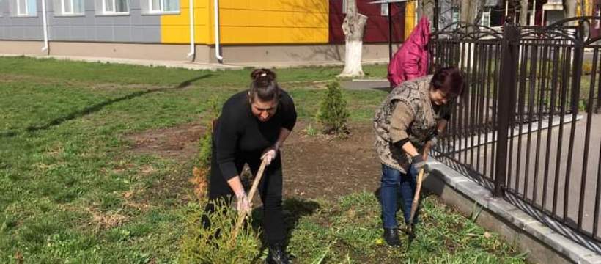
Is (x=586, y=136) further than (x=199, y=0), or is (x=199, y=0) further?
(x=199, y=0)

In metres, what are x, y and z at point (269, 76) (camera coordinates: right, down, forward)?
(-0.16, -0.29, 3.02)

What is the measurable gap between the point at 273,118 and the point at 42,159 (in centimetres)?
369

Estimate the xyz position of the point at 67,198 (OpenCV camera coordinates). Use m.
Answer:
(-1.92, 0.55, 4.80)

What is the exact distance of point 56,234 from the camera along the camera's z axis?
395 cm

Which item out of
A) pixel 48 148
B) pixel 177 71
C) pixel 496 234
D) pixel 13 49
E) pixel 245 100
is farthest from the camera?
pixel 13 49

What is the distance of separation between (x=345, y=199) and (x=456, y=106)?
4.71 feet

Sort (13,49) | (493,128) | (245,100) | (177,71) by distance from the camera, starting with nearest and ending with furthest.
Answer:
(245,100), (493,128), (177,71), (13,49)

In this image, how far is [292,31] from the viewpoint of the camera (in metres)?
21.0

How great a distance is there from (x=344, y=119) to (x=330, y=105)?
10.0 inches

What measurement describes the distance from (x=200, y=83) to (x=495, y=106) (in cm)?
1024

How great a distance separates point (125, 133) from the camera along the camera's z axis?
7574 millimetres

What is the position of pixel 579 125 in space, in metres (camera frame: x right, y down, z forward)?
(3.61, -0.08, 7.56)

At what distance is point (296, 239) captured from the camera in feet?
13.1

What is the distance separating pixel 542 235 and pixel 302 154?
3.23m

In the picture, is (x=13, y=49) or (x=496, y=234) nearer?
(x=496, y=234)

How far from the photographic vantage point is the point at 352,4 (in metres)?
15.6

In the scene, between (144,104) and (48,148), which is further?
(144,104)

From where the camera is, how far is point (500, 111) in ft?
13.7

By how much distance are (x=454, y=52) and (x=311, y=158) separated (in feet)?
6.13

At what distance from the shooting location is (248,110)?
316cm

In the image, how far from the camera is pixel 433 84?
3494 mm

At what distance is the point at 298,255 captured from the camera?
12.3 ft
